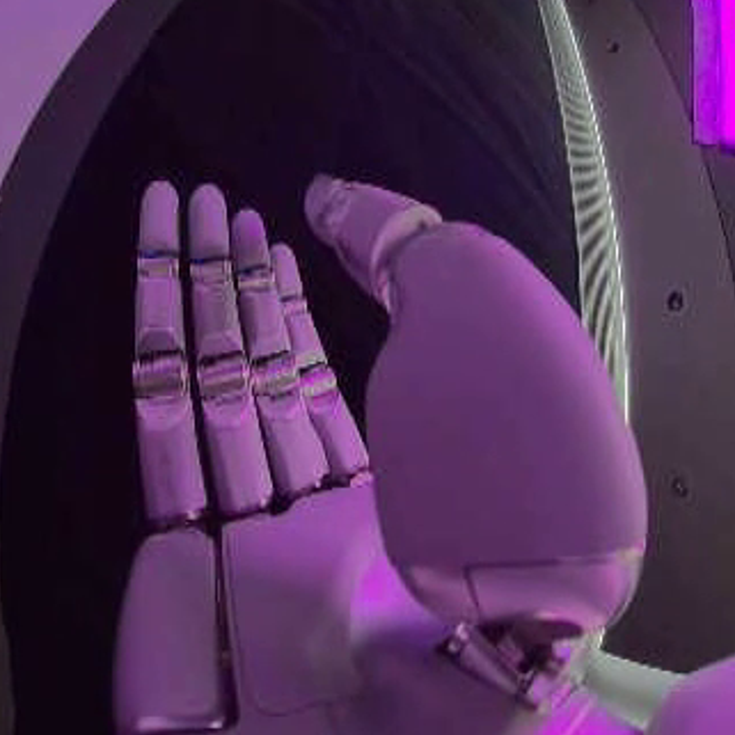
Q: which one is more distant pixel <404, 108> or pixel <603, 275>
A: pixel <603, 275>
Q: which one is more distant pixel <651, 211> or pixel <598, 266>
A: pixel <598, 266>
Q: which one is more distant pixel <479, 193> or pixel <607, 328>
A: pixel <607, 328>
